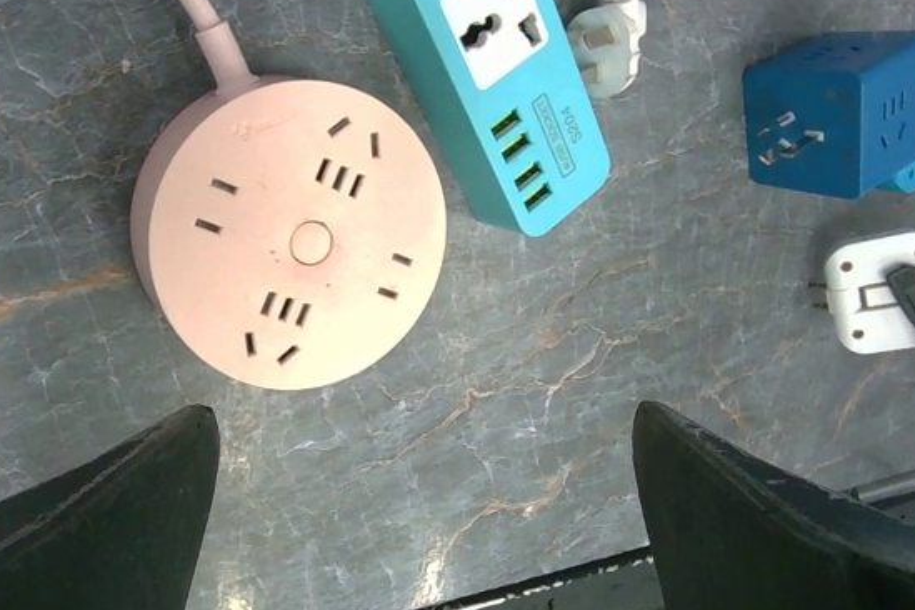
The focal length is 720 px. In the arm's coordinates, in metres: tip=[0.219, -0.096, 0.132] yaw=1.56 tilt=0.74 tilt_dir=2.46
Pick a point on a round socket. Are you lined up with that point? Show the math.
Round socket: at (289, 255)
Where the gripper would land if lowered straight down: (272, 299)
Error right in the picture ≈ 0.006 m
Error up in the picture ≈ 0.013 m
Picture right, in the arm's axes = (cos(yaw), sin(yaw)) = (cos(1.56), sin(1.56)) = (0.011, 1.000)
Picture up, in the arm's axes = (-sin(yaw), cos(yaw)) = (-1.000, 0.011)
Move = error right × picture right + error up × picture up = 0.006 × (0.011, 1.000) + 0.013 × (-1.000, 0.011) = (-0.013, 0.006) m
Goal = tip + move = (0.219, -0.096) + (-0.013, 0.006) = (0.206, -0.090) m
Distance to move = √((-0.013)² + 0.006²) = 0.014 m
Lined up (within 0.02 m)? 0.014 < 0.02, so yes
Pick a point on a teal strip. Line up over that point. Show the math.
Teal strip: at (480, 55)
Where the gripper would land if lowered straight down: (272, 299)
Error right in the picture ≈ 0.075 m
Error up in the picture ≈ 0.074 m
Picture right, in the arm's axes = (cos(yaw), sin(yaw)) = (cos(1.56), sin(1.56)) = (0.011, 1.000)
Picture up, in the arm's axes = (-sin(yaw), cos(yaw)) = (-1.000, 0.011)
Move = error right × picture right + error up × picture up = 0.075 × (0.011, 1.000) + 0.074 × (-1.000, 0.011) = (-0.073, 0.076) m
Goal = tip + move = (0.219, -0.096) + (-0.073, 0.076) = (0.146, -0.020) m
Distance to move = √((-0.073)² + 0.076²) = 0.105 m
Lined up before moving (within 0.02 m)? 0.105 ≥ 0.02, so no
